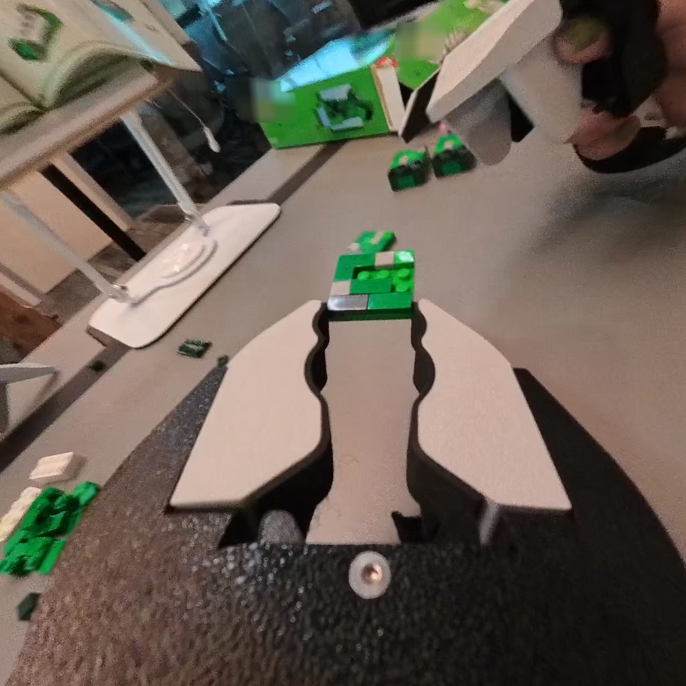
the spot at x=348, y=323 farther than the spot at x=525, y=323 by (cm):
6.2
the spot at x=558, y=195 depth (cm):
23.5
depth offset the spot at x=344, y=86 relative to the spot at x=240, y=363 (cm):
31.8
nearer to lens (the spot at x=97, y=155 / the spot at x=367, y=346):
spot at x=367, y=346
